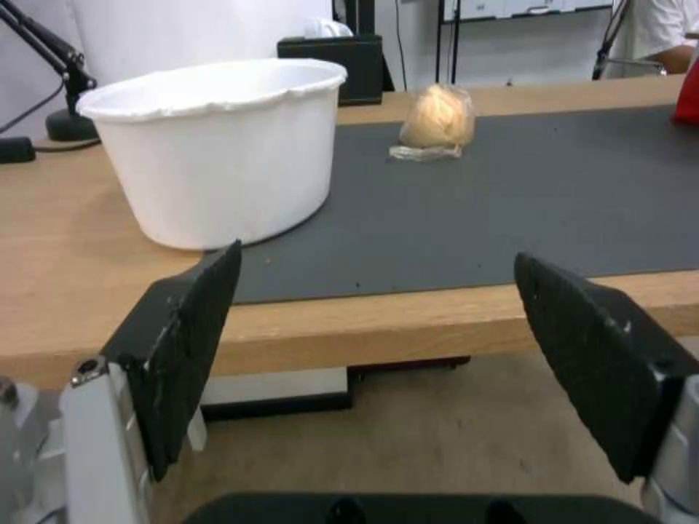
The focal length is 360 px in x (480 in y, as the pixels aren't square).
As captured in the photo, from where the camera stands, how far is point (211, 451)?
1063 mm

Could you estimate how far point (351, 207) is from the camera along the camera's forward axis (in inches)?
13.66

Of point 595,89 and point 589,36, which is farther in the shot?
point 589,36

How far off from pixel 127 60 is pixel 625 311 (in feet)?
3.023

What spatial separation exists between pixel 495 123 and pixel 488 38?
2.733 metres

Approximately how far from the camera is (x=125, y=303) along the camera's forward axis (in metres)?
0.258

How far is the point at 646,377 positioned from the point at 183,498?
1.134 meters

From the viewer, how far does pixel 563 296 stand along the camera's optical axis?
102 millimetres

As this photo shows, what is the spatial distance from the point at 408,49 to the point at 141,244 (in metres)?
2.897

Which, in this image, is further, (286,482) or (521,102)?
(286,482)

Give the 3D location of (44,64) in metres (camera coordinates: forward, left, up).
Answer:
(0.718, 0.618, 0.302)

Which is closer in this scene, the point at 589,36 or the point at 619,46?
the point at 619,46

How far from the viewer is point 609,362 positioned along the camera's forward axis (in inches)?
3.32

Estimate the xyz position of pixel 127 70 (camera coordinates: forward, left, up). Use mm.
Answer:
(761, 478, 311)

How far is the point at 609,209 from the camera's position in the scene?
0.323m

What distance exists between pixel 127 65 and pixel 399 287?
31.17 inches

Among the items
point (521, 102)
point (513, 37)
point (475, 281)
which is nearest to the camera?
point (475, 281)

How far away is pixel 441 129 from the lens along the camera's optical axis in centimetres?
42.6

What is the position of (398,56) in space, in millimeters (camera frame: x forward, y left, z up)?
(2862, -408, 1246)

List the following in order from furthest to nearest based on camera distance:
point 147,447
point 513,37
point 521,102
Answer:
point 513,37
point 521,102
point 147,447

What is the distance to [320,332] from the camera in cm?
23.1

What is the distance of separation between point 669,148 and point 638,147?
1.28 inches

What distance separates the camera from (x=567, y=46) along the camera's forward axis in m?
2.903
